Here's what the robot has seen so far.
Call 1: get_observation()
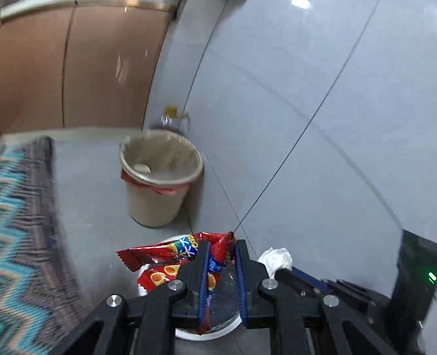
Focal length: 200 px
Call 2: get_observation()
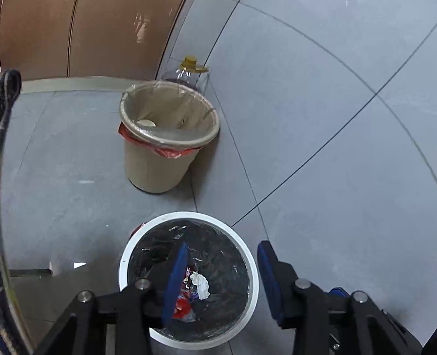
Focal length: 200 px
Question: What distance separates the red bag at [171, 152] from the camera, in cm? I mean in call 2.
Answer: 44.1

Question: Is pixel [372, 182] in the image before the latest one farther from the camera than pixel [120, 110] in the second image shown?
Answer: no

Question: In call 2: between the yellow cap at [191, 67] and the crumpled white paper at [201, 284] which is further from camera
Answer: yellow cap

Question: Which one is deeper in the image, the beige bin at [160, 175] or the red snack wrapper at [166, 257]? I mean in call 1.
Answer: beige bin

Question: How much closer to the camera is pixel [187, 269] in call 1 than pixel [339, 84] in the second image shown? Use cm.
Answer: 14.0

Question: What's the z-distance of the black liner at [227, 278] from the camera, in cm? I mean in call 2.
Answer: 39.0

